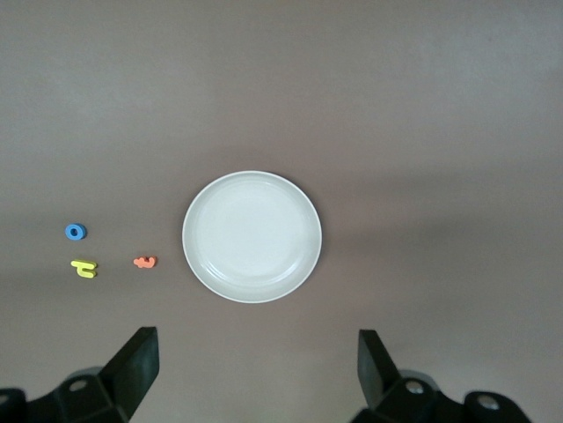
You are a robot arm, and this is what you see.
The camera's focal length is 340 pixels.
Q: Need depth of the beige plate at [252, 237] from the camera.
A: Approximately 19.9in.
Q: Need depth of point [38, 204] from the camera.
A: Approximately 19.2in.
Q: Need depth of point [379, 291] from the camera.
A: Approximately 21.2in.
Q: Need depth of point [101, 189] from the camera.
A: Approximately 19.1in.
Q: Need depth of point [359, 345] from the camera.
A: Approximately 5.7in.
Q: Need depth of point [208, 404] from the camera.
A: Approximately 23.0in.
